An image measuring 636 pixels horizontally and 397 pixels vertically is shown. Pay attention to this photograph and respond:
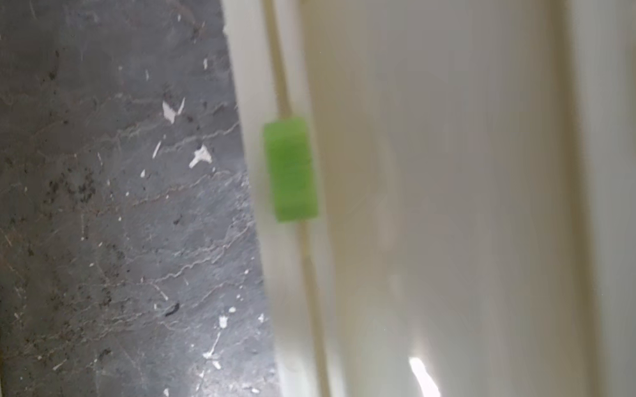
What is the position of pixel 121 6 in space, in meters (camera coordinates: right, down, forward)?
(-0.091, -0.083, 0.187)

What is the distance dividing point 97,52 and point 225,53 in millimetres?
65

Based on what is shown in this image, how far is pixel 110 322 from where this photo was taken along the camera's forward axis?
20.2 cm

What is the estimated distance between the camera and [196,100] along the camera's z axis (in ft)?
0.609

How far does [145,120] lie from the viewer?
0.190 metres

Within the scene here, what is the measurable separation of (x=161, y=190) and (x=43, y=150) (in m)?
0.069

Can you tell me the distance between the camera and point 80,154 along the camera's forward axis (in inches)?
7.72

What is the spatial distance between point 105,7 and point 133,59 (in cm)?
2.7

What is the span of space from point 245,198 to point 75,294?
105 millimetres

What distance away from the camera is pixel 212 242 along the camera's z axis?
19.0 cm

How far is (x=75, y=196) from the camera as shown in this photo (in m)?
0.198

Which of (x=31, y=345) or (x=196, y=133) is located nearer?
(x=196, y=133)

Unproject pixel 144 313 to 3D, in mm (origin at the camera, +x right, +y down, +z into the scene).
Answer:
(-86, 53, 198)

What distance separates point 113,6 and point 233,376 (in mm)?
170

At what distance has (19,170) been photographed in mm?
202

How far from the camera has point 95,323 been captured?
8.00 inches

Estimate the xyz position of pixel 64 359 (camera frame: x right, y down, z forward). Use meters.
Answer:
(-0.135, 0.080, 0.208)

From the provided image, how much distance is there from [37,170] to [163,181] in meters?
0.072

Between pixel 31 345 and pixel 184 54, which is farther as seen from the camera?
pixel 31 345

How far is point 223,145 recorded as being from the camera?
7.32 inches
